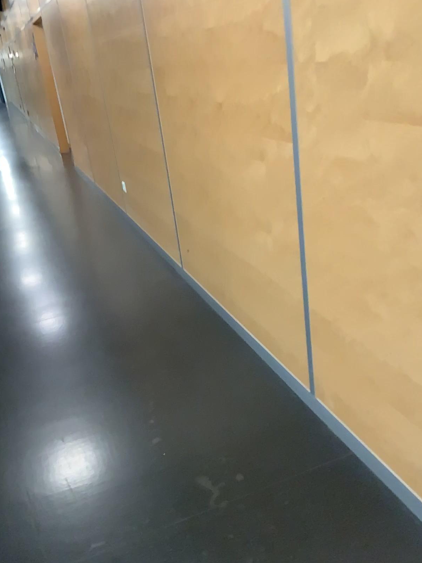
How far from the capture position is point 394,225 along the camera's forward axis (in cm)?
147

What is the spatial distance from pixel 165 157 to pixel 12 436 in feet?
5.93

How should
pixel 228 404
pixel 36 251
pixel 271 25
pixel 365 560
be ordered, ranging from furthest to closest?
pixel 36 251 > pixel 228 404 > pixel 271 25 > pixel 365 560

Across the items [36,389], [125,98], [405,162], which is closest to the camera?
[405,162]

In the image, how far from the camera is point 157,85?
314 centimetres

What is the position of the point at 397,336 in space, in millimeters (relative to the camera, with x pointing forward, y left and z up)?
(1592, -524, -154)

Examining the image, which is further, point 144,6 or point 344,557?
point 144,6

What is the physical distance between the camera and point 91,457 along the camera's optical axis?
7.08 ft

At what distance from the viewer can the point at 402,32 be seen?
125cm

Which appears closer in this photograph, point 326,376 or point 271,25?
point 271,25

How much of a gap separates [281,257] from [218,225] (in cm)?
66

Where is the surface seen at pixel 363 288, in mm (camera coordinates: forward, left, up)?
(1696, -458, -22)

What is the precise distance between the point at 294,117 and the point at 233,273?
3.50ft

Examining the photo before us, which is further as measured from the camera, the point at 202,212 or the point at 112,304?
the point at 112,304

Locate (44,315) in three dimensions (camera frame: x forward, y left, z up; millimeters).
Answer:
(3413, 1016, -205)

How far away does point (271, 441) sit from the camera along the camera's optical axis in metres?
2.13

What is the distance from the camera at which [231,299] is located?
2.91 meters

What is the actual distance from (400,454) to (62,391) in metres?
1.53

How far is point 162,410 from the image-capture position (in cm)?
240

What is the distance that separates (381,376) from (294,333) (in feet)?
1.89

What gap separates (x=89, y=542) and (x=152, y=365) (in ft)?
3.40

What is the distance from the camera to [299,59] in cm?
170

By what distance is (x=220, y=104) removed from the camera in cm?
235
